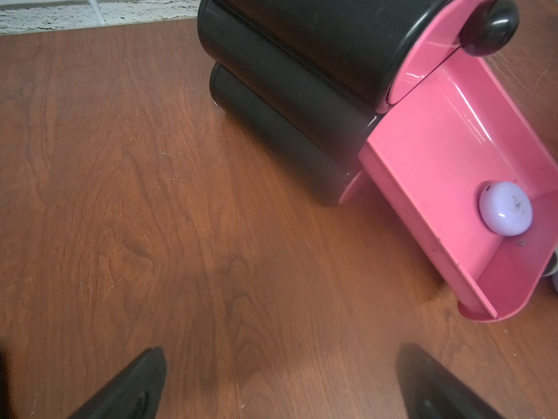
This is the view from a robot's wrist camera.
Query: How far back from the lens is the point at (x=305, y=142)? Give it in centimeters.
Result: About 22.8 centimeters.
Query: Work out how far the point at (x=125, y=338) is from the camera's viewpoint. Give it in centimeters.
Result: About 21.1 centimeters.
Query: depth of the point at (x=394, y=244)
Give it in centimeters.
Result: About 25.9 centimeters.
